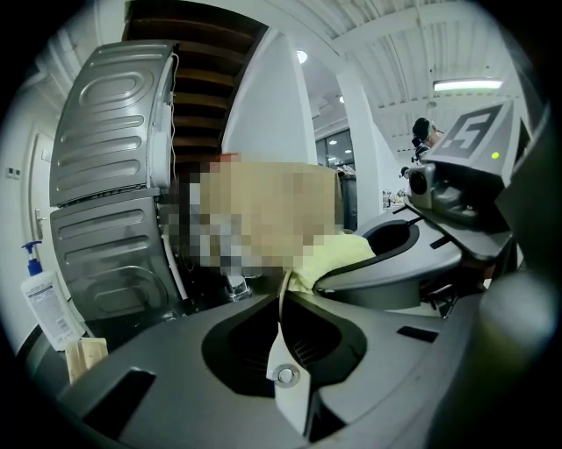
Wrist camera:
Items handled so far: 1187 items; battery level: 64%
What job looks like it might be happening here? Possibly handling a pale yellow cloth
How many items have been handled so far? So far, 1187 items have been handled.
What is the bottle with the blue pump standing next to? It is next to the stacked grey ribbed metal panels on the left.
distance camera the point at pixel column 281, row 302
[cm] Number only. 9.4
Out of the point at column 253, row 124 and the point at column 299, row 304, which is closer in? point at column 299, row 304
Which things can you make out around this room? Pump bottle, grey metal panels, pale yellow cloth, dark wooden slats, ceiling light, grey machine parts
